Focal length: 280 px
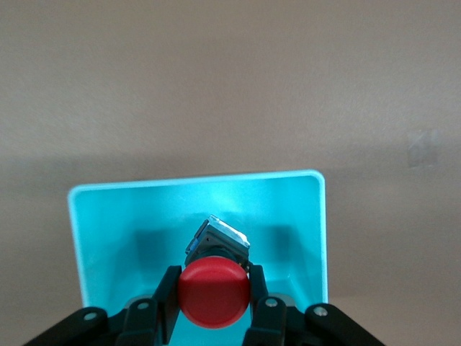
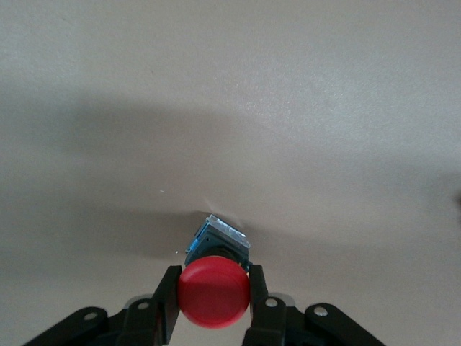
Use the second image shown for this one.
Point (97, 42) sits 18 cm from the camera.
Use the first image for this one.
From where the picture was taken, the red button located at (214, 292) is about 14 cm away.
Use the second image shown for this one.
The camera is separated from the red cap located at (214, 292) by 14 cm.
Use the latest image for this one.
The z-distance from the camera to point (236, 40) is 19 cm.
